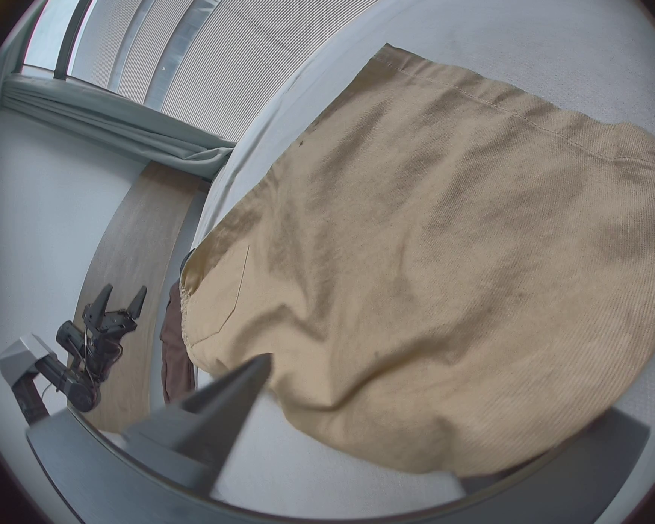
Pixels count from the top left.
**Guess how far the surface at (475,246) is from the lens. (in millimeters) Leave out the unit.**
66

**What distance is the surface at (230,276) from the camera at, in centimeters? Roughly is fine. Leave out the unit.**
21

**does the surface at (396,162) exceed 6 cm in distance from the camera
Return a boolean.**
true

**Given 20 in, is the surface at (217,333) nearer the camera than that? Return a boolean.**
true

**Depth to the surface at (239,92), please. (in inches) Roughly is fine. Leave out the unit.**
32

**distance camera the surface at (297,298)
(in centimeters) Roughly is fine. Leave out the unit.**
12

